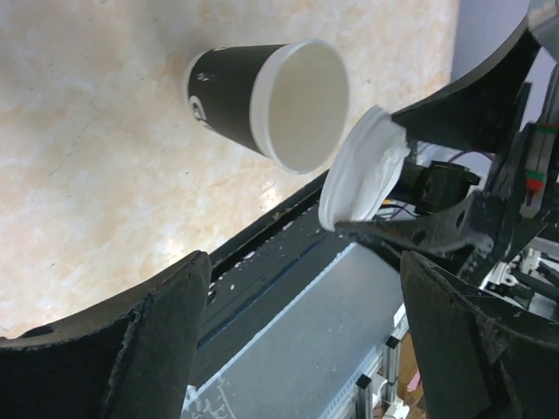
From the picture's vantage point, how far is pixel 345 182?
0.22 meters

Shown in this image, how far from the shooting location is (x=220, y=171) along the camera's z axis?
0.36m

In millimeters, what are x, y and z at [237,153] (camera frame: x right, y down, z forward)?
(-40, -54, 365)

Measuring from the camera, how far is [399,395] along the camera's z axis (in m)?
1.01

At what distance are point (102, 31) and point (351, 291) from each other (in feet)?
1.73

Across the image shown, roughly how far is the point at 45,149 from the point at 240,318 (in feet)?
0.90

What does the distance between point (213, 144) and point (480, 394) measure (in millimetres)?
300

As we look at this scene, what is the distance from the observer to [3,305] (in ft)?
0.85

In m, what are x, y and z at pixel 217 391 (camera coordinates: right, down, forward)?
(-0.074, 0.216, 0.452)

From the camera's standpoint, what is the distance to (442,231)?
16.0 cm

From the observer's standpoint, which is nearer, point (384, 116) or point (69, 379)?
point (69, 379)

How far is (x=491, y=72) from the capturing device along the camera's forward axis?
194mm

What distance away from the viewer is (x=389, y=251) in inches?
8.66

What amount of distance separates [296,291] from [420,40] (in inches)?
16.42

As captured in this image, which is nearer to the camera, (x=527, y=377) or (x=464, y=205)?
(x=527, y=377)

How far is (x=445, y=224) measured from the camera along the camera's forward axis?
159 mm
